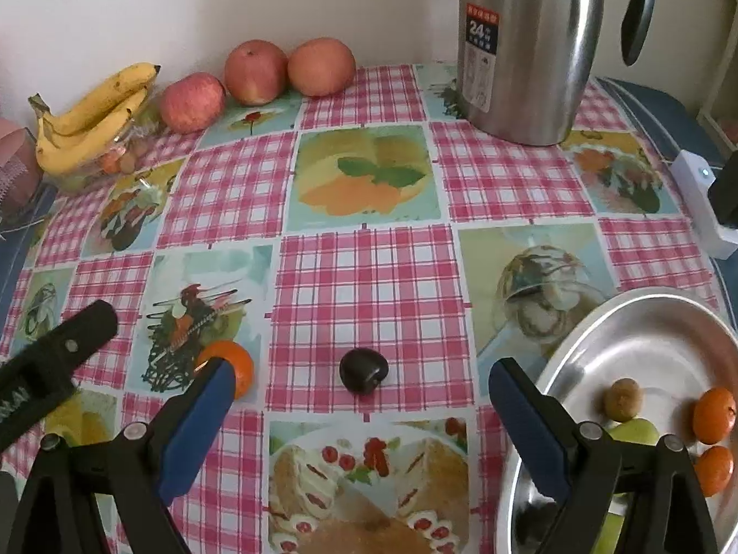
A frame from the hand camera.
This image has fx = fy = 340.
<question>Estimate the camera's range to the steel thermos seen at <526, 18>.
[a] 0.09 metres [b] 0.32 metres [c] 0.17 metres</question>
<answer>[c]</answer>
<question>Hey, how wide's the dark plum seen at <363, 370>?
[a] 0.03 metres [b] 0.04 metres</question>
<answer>[a]</answer>
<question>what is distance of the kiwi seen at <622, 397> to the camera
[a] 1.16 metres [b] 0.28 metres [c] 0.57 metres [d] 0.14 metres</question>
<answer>[d]</answer>
